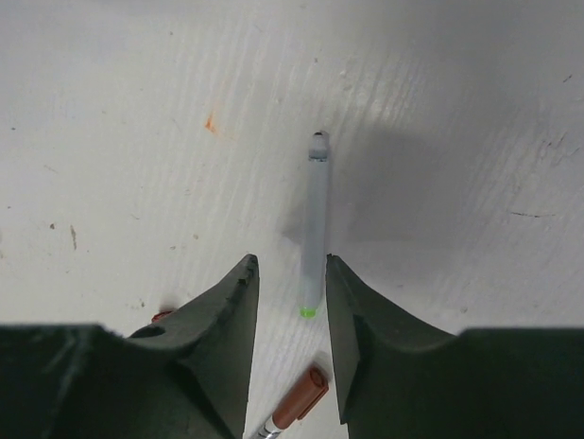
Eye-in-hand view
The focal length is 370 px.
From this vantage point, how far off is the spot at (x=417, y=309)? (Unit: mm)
157
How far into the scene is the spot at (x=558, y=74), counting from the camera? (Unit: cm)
11.6
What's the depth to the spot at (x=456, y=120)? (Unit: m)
0.130
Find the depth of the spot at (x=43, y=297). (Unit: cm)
24.4
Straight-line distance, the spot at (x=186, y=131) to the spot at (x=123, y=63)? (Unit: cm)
4.3
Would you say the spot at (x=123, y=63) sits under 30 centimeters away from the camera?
Yes.
